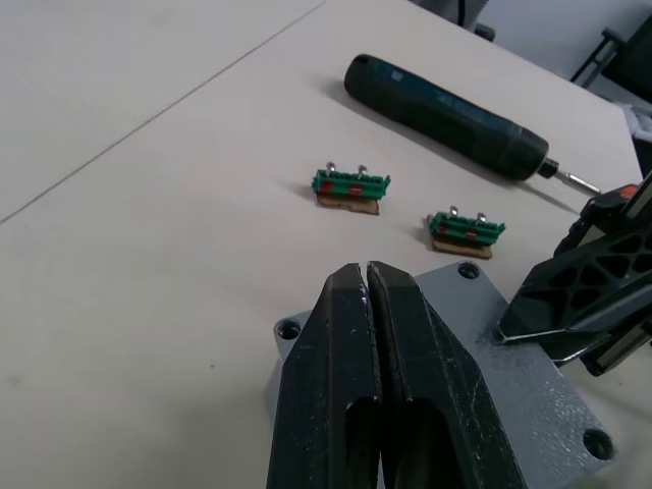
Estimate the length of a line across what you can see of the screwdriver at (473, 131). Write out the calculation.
Physical size ≈ 3.7 cm
Edge pixels: (462, 153), (484, 110)
Apparent size = √((484 - 462)² + (153 - 110)²) = 48 px
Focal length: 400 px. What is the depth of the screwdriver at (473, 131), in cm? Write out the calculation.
Distance from the camera = focal length × physical size / apparent size = 400 × 3.7 / 48 = 30.8 cm
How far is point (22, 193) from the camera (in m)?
0.20
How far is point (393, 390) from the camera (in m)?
0.06
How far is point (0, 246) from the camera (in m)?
0.18
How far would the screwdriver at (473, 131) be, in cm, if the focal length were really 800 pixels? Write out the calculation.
Distance from the camera = focal length × physical size / apparent size = 800 × 3.7 / 48 = 61.7 cm
